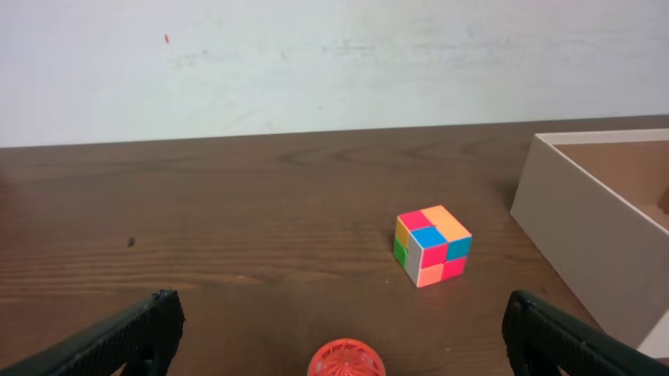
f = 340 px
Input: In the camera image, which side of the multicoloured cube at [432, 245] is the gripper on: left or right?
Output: Left.
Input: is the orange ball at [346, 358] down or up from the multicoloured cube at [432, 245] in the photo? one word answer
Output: Down.
